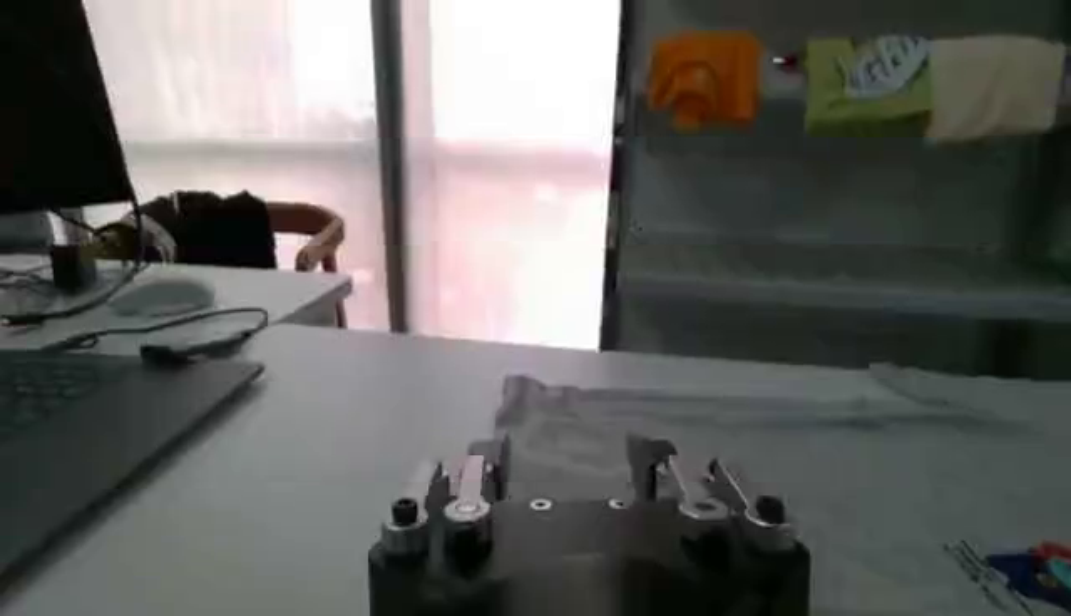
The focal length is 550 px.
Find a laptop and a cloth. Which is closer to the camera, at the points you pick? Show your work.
Laptop: at (97, 410), depth ≈ 39.0 cm
Cloth: at (998, 74), depth ≈ 87.7 cm
Comparison: 39.0 < 87.7
Answer: laptop
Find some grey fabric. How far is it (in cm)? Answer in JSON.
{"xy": [939, 467], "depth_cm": 36.6}
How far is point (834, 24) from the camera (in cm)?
122.2
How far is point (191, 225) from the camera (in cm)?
150.8
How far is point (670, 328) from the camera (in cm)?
143.3
